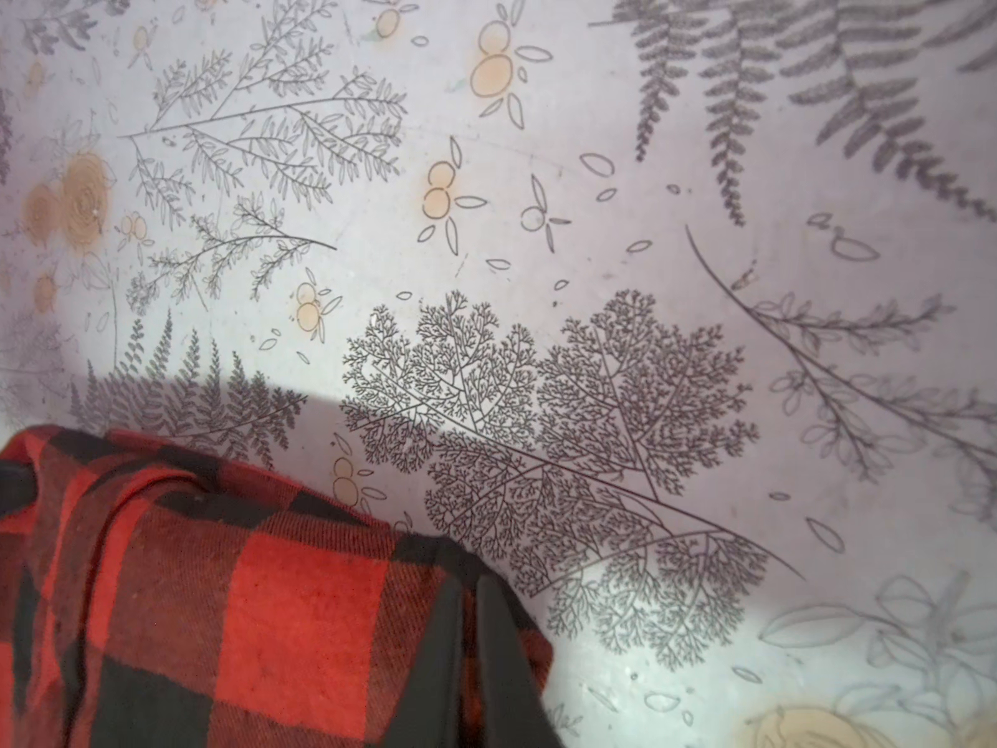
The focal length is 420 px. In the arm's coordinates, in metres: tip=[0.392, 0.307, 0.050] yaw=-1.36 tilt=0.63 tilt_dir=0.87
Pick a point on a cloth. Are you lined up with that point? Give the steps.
Cloth: at (187, 603)
Spot straight below the gripper: (512, 548)
Offset right in the picture: about -0.095 m
Offset up in the picture: about -0.019 m
Picture right, in the arm's axes = (cos(yaw), sin(yaw)) = (cos(-1.36), sin(-1.36)) = (0.209, -0.978)
Picture up, in the arm's axes = (-sin(yaw), cos(yaw)) = (0.978, 0.209)
Move = offset right * picture right + offset up * picture up = -0.095 * (0.209, -0.978) + (-0.019) * (0.978, 0.209) = (-0.038, 0.089) m
New position = tip + move = (0.392, 0.307) + (-0.038, 0.089) = (0.354, 0.396) m
Length of the move = sqrt((-0.038)^2 + 0.089^2) = 0.097 m
Lined up (within 0.02 m)? 0.097 >= 0.02, so no
